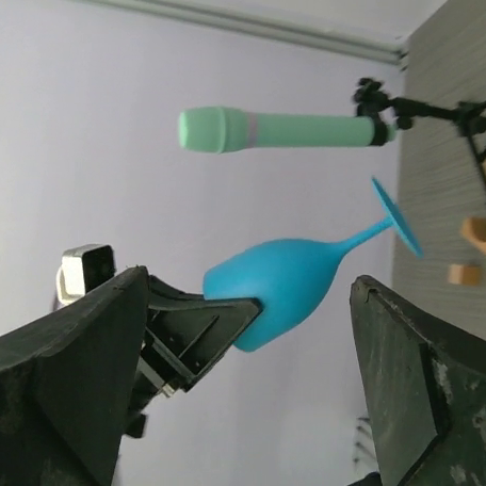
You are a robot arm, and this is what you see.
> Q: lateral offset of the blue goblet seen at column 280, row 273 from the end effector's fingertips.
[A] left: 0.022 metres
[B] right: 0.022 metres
B
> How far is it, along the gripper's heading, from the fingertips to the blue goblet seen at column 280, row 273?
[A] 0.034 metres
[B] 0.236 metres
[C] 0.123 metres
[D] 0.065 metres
C
